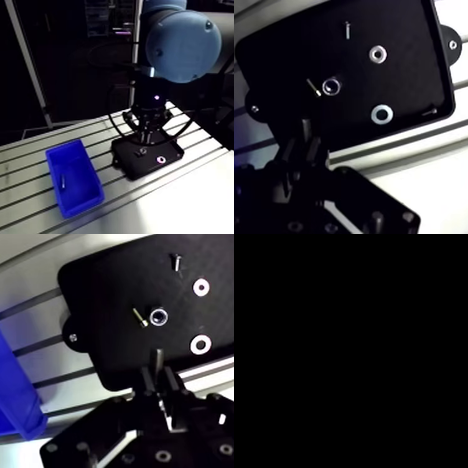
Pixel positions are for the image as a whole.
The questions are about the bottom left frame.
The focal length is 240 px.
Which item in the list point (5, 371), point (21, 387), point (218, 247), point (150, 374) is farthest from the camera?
point (21, 387)

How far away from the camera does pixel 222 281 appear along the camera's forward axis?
8.97 inches

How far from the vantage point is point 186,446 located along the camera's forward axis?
0.309 ft

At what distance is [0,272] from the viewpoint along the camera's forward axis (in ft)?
0.76

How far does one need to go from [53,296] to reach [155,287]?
10.8 cm

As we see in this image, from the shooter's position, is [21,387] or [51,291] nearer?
[51,291]

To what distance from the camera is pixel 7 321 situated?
255 millimetres

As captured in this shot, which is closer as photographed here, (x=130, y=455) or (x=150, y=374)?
(x=130, y=455)

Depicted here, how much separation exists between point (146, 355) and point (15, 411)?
0.515 feet

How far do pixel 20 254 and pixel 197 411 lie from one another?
8.87 inches

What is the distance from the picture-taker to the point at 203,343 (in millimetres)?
260

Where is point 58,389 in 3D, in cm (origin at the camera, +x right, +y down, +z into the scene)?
(-7.5, 5.0, 29.6)

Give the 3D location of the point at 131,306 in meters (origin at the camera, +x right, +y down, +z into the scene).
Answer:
(0.015, -0.046, 0.242)

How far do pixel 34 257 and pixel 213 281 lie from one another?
187 millimetres

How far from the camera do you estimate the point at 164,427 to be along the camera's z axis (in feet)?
0.33

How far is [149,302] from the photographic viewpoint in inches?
9.47

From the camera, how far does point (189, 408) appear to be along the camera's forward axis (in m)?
0.12

